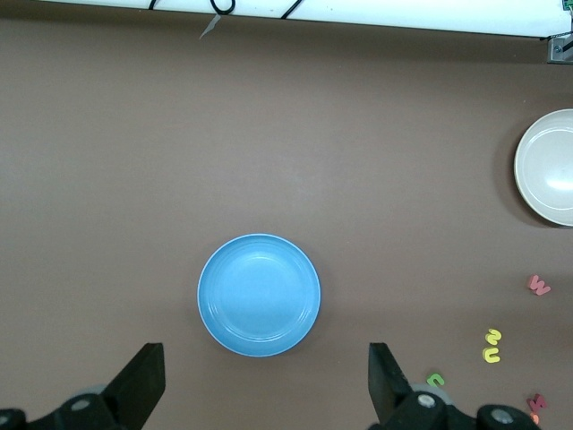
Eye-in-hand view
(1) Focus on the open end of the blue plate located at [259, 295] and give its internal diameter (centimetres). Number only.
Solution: 19
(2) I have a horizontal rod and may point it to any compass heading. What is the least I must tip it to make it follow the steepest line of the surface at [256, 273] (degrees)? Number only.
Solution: 1
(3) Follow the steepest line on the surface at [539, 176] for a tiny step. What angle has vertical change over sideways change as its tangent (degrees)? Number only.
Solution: 2
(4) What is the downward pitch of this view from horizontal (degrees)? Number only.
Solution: 88
